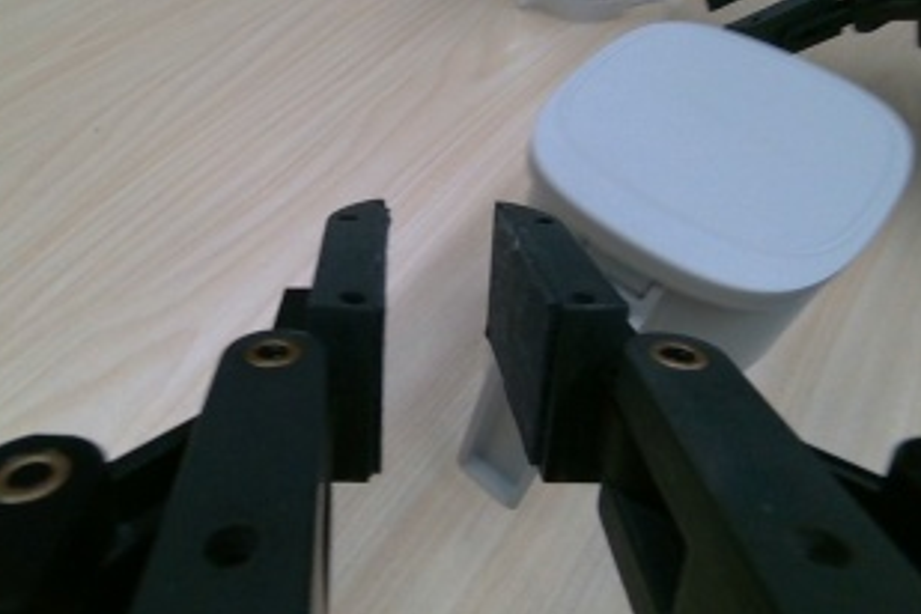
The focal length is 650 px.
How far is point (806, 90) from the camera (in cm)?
15.8
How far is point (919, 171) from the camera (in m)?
0.31
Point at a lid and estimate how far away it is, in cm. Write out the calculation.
Position in the image: (722, 156)
Edge pixels: (564, 87), (868, 239)
Size in the image = sqrt((868 - 564)^2 + (239 - 87)^2) = 340 px
Real size: about 7.2 cm
Distance = focal length * real size / size in the image = 650 * 7.2 / 340 = 13.8 cm
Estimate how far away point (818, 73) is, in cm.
16.3
